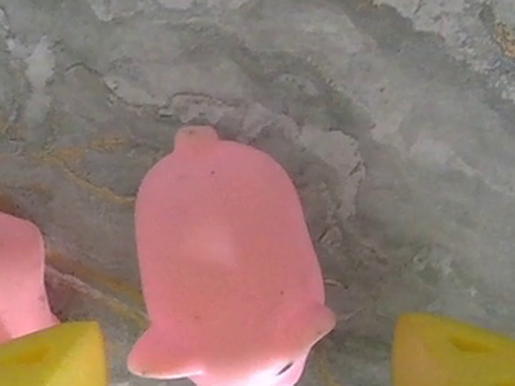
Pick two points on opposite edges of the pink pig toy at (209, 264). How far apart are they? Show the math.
True size ≈ 3.0 cm
Opposite edges: (139, 261), (320, 271)
Size in pixels = √((320 − 139)² + (271 − 261)²) = 181 px
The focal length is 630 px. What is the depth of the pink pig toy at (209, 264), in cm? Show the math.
Depth = focal length × true size ÷ size in pixels = 630 × 3.0 ÷ 181 = 10.4 cm
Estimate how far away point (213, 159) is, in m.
0.10
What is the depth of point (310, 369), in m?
0.12
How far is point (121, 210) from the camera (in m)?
0.13
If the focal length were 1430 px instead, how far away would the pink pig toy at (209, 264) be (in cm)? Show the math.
Depth = focal length × true size ÷ size in pixels = 1430 × 3.0 ÷ 181 = 23.7 cm
